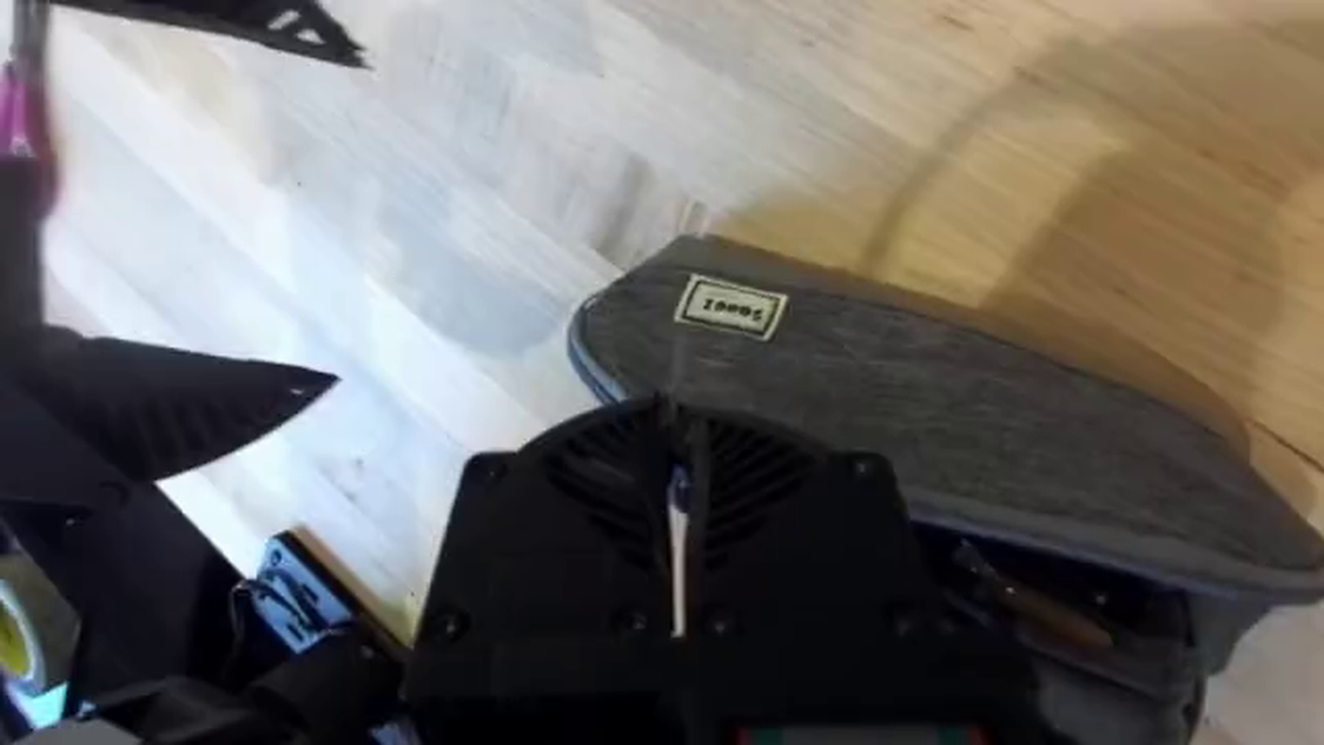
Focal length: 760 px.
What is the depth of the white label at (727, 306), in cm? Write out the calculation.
Real size ≈ 3.5 cm
Edges: (683, 297), (780, 318)
Size in pixels = √((780 − 683)² + (318 − 297)²) = 99 px
Depth = focal length × real size ÷ size in pixels = 760 × 3.5 ÷ 99 = 26.9 cm
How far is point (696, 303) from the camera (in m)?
0.260
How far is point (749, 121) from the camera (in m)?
0.295
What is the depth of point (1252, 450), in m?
0.243
